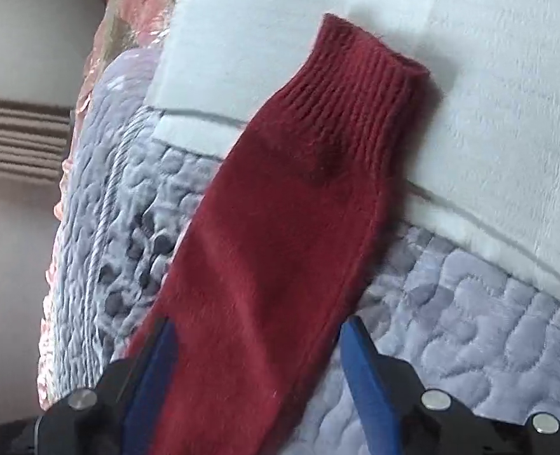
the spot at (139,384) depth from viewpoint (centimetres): 8.2
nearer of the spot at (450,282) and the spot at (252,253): spot at (450,282)
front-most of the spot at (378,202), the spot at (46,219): spot at (378,202)
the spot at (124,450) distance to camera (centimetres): 6.3
